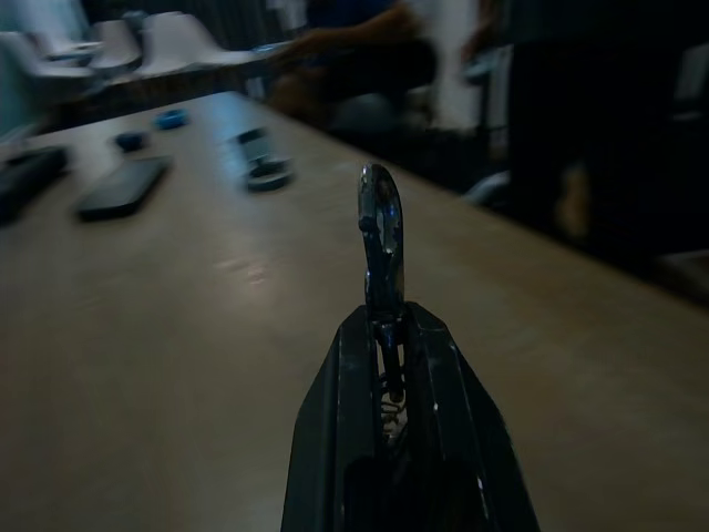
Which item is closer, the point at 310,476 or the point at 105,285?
the point at 310,476

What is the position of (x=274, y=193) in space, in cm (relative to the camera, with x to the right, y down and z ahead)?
(-9.3, -8.1, 51.5)

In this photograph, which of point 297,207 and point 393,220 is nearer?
point 393,220

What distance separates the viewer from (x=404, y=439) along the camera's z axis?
0.08m

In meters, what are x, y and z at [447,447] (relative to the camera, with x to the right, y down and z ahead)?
(0.014, 0.027, 0.066)

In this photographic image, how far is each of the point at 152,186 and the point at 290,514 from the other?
0.57 metres

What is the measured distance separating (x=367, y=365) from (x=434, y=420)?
0.056ft

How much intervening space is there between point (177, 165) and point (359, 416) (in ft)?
2.06

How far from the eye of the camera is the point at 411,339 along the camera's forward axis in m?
0.10

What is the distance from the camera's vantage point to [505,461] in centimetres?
6.6

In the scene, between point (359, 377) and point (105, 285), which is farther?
point (105, 285)

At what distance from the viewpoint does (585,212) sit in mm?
916

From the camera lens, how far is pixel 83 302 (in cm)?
37.3

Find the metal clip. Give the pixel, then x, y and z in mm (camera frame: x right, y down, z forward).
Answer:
(380,226), at (6, -8, 103)

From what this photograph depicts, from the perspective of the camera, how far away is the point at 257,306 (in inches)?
13.44

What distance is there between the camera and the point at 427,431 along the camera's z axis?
0.233ft

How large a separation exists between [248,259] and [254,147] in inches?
9.25

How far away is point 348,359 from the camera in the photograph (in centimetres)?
8.5
